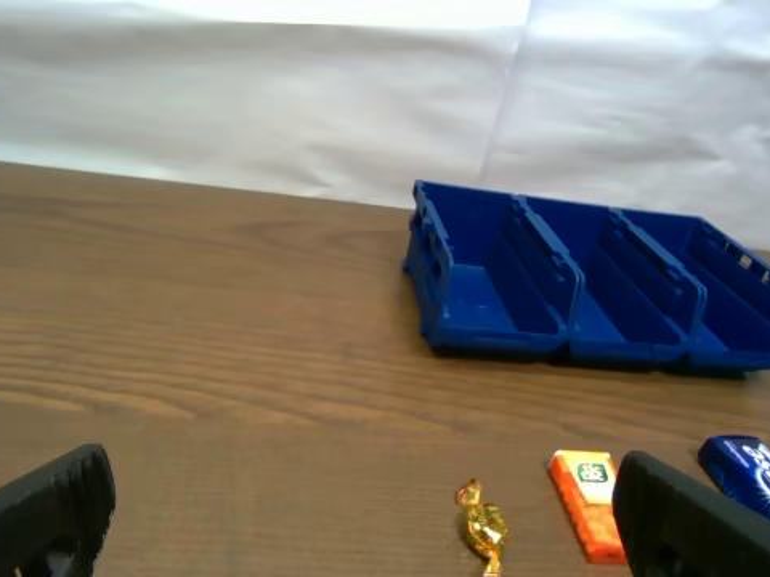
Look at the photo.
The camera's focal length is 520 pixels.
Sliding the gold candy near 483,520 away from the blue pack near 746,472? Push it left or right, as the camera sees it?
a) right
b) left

b

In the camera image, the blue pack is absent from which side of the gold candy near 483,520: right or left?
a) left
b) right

a

